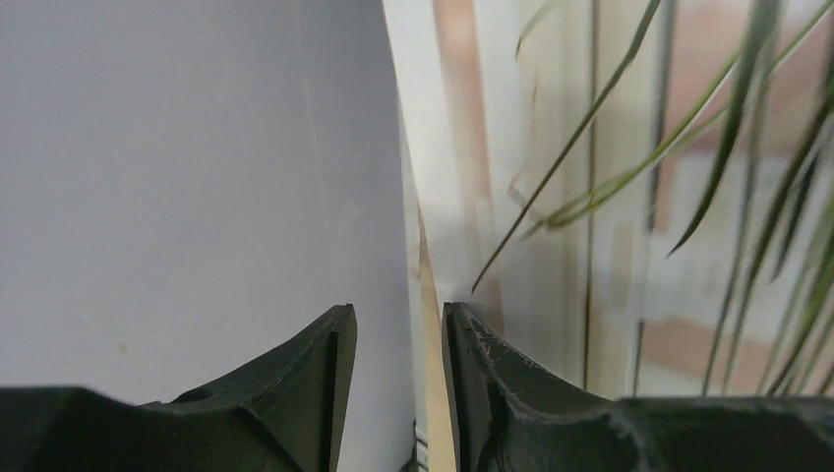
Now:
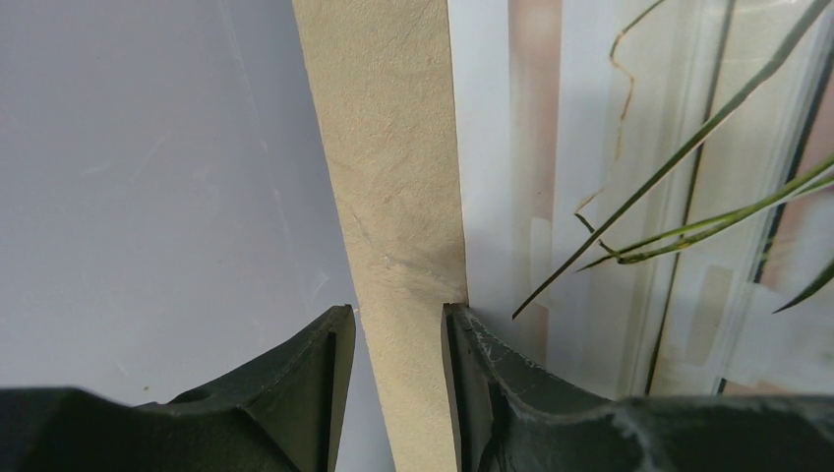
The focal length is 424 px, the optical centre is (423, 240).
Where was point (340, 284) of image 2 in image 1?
[373, 219]
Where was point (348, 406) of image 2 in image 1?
[374, 369]
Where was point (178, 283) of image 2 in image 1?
[174, 195]
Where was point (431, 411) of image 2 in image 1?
hidden
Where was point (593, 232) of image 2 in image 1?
moved
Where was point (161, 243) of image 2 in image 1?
[152, 131]
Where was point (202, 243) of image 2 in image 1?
[209, 140]
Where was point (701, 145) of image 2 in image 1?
moved
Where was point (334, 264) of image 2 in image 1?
[369, 192]
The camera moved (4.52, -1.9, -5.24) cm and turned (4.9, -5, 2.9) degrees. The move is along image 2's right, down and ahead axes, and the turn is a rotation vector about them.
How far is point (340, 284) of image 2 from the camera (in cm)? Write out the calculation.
In image 1: (373, 219)
Lens distortion: small
Without the rotation = (373, 219) rotated by (-4.9, 5, -2.9) degrees = (410, 257)
Disparity in x = 410 - 340 = 70 px
Pixels from centre = 410 - 423 = -13 px
Depth = (focal length * move right - pixels from centre * move ahead) / disparity = (424 * 4.52 - (-13) * (-5.24)) / 70 = (1916.48 - 68.12) / 70 = 1848.36 / 70 = 26.4 cm
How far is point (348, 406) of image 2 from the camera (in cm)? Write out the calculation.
In image 1: (374, 369)
Lens distortion: small
Without the rotation = (374, 369) rotated by (-4.9, 5, -2.9) degrees = (418, 410)
Disparity in x = 418 - 348 = 70 px
Pixels from centre = 418 - 423 = -5 px
Depth = (focal length * move right - pixels from centre * move ahead) / disparity = (424 * 4.52 - (-5) * (-5.24)) / 70 = (1916.48 - 26.2) / 70 = 1890.28 / 70 = 27.0 cm
